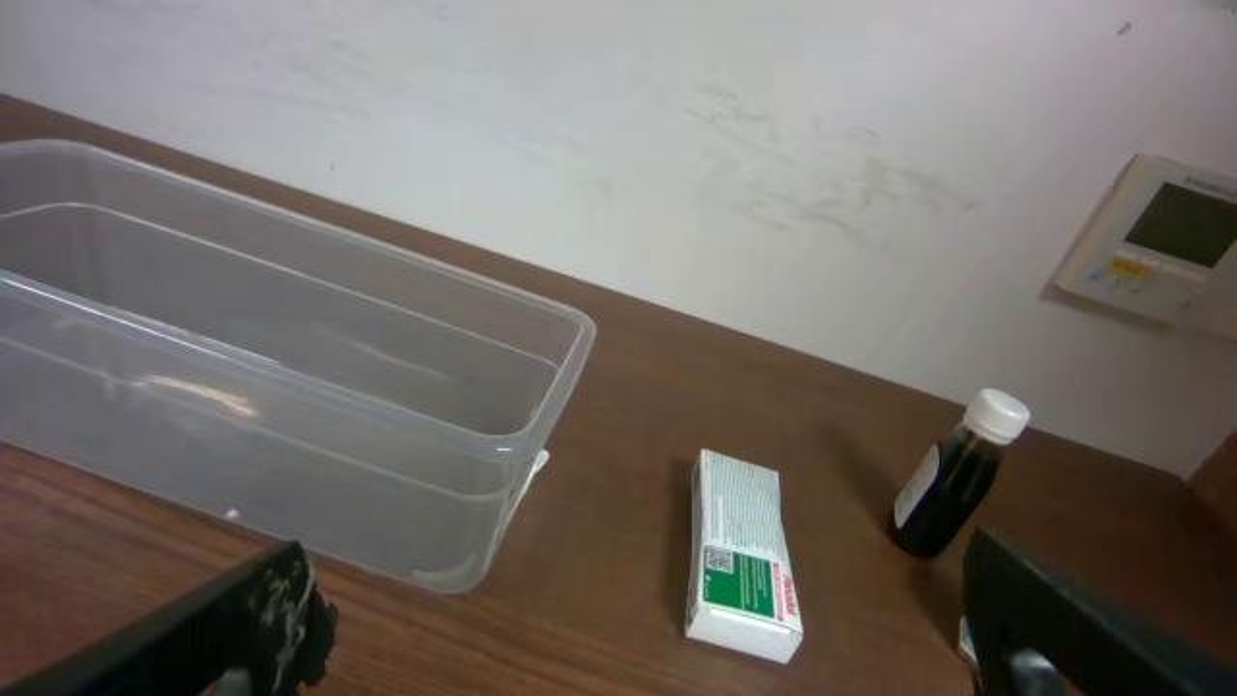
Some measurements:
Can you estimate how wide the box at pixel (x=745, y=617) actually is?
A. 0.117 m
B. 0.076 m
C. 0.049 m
C. 0.049 m
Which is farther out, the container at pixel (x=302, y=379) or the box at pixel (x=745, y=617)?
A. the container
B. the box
B. the box
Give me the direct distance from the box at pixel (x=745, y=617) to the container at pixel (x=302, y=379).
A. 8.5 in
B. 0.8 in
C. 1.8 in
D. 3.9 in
A. 8.5 in
